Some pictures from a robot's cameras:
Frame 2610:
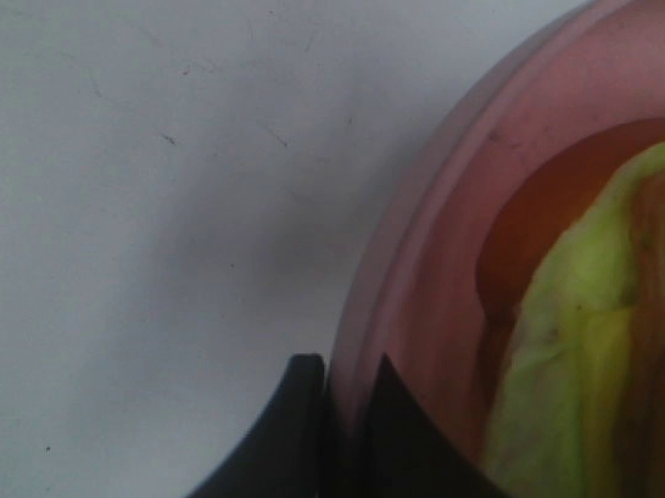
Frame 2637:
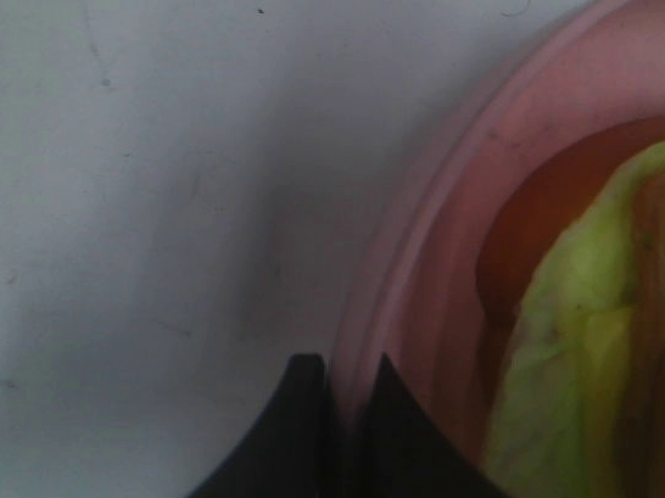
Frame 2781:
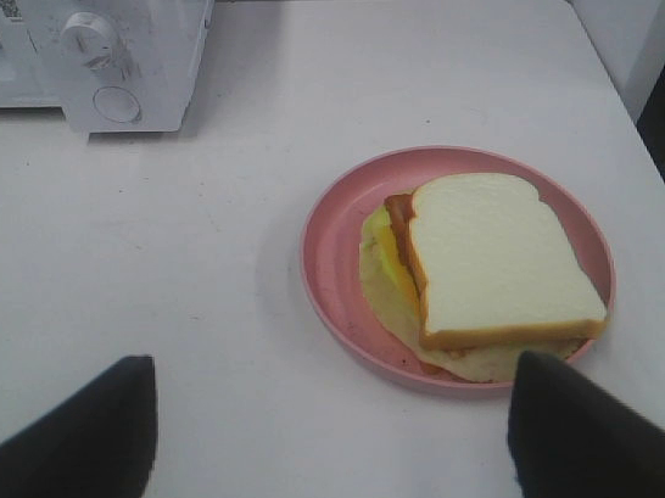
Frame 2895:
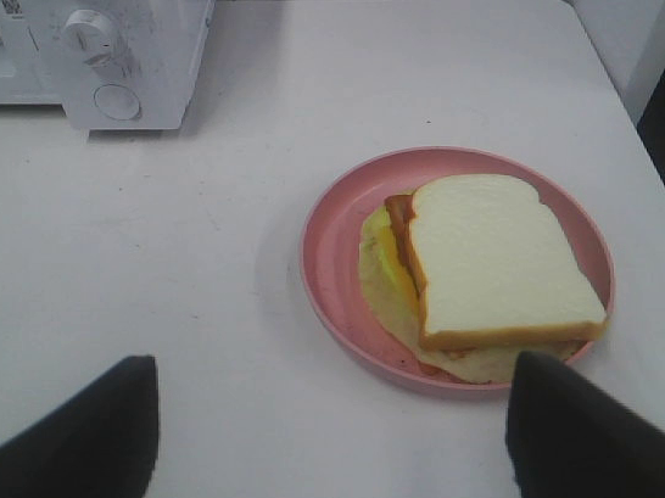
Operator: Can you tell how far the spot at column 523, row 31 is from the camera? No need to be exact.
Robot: approximately 25 in
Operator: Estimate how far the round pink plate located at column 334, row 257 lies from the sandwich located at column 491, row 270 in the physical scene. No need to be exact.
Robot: approximately 5 in
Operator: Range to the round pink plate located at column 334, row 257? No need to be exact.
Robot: approximately 17 in
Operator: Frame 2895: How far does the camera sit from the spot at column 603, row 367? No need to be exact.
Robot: approximately 15 in
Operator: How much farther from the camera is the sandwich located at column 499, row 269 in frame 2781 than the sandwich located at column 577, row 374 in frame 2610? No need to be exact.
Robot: 10 in
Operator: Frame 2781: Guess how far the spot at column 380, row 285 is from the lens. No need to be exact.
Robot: approximately 16 in
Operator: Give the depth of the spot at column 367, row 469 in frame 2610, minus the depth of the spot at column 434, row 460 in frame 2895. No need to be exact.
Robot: -11 in
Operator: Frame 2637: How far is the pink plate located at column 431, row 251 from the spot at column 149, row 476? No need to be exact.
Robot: approximately 4 in
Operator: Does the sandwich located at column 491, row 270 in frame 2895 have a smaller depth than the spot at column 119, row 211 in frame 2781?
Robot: yes
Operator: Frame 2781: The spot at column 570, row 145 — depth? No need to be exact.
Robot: approximately 21 in
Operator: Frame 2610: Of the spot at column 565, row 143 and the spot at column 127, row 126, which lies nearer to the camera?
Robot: the spot at column 565, row 143
